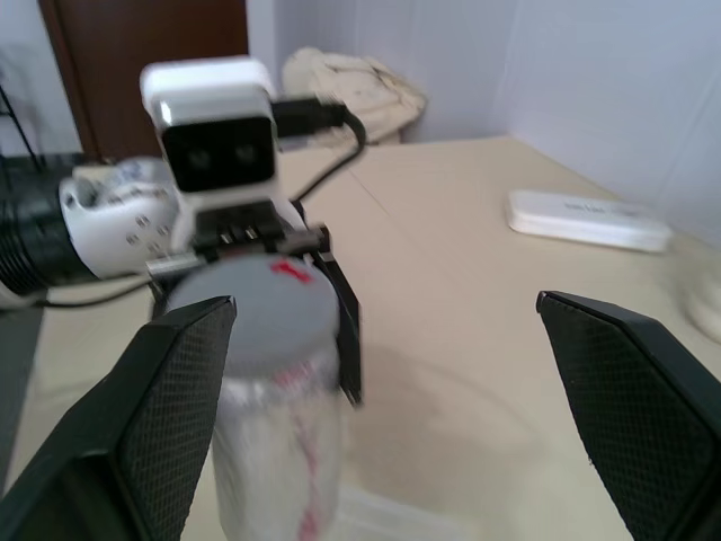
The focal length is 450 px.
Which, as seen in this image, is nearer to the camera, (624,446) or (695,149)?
(624,446)

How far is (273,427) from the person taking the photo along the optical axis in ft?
0.422

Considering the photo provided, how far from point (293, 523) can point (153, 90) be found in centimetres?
15.6

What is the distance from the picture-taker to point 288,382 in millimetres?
120

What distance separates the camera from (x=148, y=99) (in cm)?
16.0

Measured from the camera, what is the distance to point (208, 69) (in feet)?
0.541

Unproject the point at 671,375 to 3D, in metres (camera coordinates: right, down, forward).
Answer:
(0.046, 0.016, 0.064)

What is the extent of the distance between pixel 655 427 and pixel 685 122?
2.438 feet

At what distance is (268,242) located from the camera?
18.7cm

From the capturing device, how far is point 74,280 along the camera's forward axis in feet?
0.863

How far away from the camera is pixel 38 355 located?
366 millimetres

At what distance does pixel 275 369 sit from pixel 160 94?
107mm

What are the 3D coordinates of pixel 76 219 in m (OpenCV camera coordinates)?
(-0.145, -0.024, 0.237)

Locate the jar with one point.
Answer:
(276,441)

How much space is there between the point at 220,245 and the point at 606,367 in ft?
0.480

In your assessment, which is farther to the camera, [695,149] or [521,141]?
[521,141]

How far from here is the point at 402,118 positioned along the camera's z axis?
1.214m

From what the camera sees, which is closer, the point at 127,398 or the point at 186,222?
the point at 127,398
